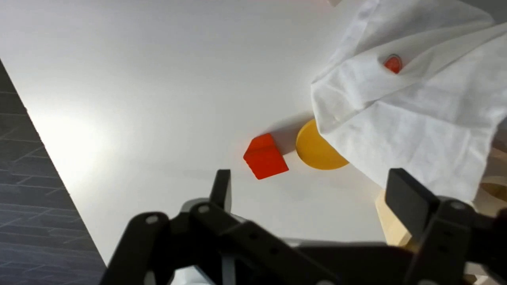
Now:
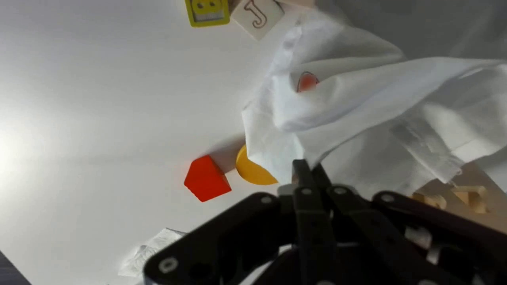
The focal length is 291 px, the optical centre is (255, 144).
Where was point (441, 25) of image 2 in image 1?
out of view
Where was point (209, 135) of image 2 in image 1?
[272, 111]
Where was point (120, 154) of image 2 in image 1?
[186, 124]
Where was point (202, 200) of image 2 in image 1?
[258, 177]
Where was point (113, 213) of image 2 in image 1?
[173, 186]
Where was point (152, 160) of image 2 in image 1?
[215, 134]
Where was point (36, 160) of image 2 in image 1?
[115, 124]
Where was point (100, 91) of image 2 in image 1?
[177, 58]
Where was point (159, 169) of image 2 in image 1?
[220, 144]
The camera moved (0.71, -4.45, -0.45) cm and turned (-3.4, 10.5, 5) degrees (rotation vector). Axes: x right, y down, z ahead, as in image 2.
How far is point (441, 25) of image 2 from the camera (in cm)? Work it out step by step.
In image 1: out of view, so can't triangulate
Depth ≈ 27.7 cm
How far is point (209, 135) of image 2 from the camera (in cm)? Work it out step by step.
In image 1: (272, 111)
Lens distortion: small
With the camera's turn undone = (272, 111) rotated by (3.4, -10.5, -5) degrees = (215, 94)
Shift in y = 94 - 135 = -41 px
Pixels from centre = 94 - 144 = -50 px
Depth = (focal length * move down - pixels from centre * move ahead) / shift = (291 * (-4.45) - (-50) * (-0.45)) / (-41) = (-1294.95 - 22.5) / (-41) = -1317.45 / (-41) = 32.1 cm
